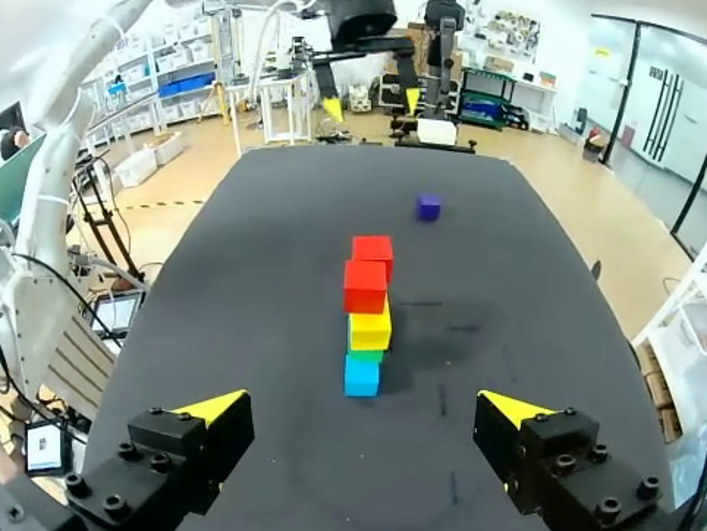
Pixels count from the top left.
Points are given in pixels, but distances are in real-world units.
distance between the spot at pixel (x=198, y=74) and the spot at pixel (x=521, y=112) - 4.65 metres
lens-to-spot at pixel (x=173, y=157) distance - 2.75 metres
3D dist the spot at pixel (x=436, y=204) to the spot at pixel (x=442, y=335) - 0.23 metres
distance from camera to the spot at pixel (x=436, y=204) - 0.47 metres
